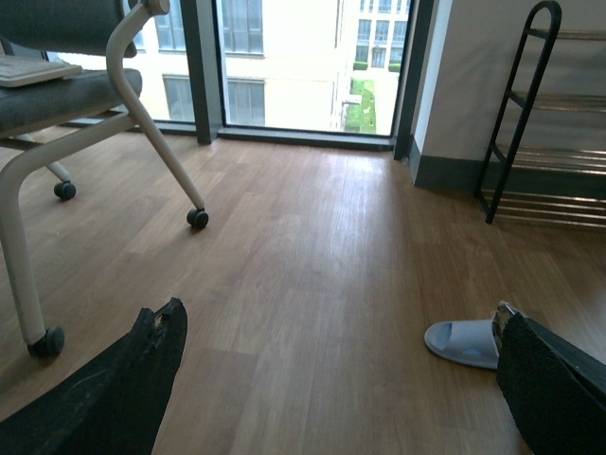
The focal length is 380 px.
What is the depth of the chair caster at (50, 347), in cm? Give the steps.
True size ≈ 4.2 cm
Edges: (42, 337), (57, 355)
Size in pixels = sqrt((57 - 42)^2 + (355 - 337)^2) = 23 px
Distance from the camera = focal length * true size / size in pixels = 380 * 4.2 / 23 = 69.4 cm
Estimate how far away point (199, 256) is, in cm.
93.7
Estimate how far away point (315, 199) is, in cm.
119.4
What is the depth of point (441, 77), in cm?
113.3
